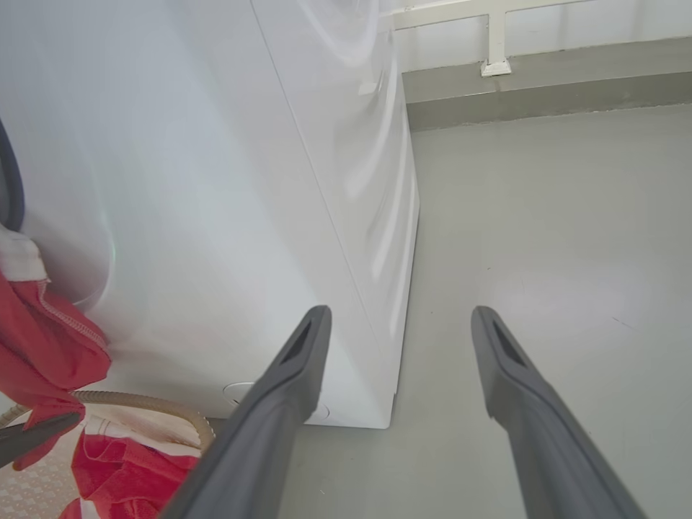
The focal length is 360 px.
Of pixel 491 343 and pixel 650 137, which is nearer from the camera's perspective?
pixel 491 343

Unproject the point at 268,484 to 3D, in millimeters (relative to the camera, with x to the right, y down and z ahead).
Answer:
(-14, 39, 60)

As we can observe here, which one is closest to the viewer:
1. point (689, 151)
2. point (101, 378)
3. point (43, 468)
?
point (101, 378)

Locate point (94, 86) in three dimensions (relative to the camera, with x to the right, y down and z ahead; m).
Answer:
(-0.102, -0.070, 0.159)

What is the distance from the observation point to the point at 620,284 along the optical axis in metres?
0.46

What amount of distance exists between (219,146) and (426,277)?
1.472ft

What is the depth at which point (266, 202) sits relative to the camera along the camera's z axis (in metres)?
0.18

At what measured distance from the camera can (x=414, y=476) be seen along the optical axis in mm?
358

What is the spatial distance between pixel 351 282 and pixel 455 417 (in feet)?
0.78

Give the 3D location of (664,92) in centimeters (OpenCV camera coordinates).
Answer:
(73.2, -39.1, 74.3)

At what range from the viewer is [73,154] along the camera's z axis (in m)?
0.21

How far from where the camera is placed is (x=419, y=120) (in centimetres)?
93.7

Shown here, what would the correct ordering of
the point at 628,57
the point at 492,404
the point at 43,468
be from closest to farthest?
1. the point at 492,404
2. the point at 43,468
3. the point at 628,57

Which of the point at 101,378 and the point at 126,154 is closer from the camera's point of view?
the point at 126,154

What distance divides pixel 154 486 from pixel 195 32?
394 mm

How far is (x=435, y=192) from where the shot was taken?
28.91 inches

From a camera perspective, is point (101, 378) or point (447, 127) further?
point (447, 127)

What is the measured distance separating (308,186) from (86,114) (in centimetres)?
10.3

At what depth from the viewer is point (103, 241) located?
240 mm

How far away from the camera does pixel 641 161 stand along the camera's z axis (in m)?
0.64

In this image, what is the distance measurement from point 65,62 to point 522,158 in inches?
31.19

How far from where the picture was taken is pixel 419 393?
0.43 m

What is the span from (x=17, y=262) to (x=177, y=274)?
12.7cm
